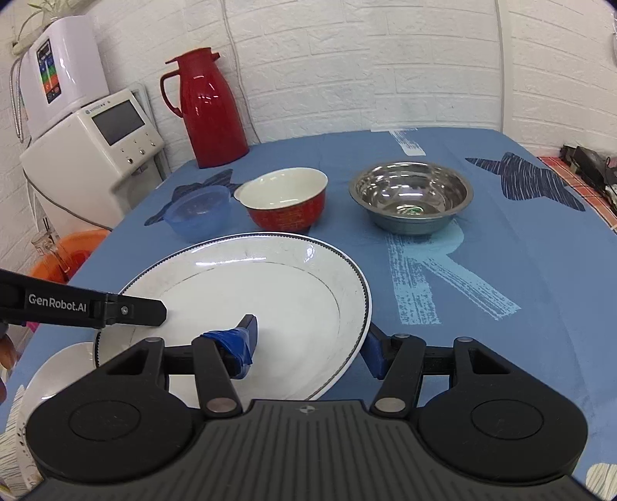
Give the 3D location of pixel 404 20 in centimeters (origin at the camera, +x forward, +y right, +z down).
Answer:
(48.1, 22.2, -54.0)

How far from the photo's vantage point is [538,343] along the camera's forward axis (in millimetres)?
176

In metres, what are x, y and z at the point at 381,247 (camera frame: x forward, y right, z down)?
(0.309, 0.079, -0.005)

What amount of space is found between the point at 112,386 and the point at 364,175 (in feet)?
1.144

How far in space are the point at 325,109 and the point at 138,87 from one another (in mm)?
542

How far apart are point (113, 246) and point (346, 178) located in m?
0.430

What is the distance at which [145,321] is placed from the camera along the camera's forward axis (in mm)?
160

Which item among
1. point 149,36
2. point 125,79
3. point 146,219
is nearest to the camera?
point 146,219

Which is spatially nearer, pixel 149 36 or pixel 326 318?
pixel 326 318

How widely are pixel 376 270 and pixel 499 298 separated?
12.7 cm

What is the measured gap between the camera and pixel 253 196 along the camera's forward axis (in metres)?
0.367

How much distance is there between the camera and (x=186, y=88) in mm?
553

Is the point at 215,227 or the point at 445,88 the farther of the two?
the point at 445,88

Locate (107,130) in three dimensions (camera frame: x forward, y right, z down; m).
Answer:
(0.533, -0.497, -0.299)

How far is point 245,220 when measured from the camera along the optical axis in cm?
40.9

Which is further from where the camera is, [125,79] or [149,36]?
[125,79]

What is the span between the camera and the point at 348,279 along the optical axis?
0.526 feet

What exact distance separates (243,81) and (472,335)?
723 millimetres

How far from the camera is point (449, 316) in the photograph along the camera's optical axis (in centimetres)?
22.3

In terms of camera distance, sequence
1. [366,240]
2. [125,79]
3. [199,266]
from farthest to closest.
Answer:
[125,79]
[366,240]
[199,266]

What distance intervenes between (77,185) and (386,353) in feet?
2.773

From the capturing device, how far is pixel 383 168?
0.361 m

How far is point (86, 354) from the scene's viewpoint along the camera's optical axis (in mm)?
199
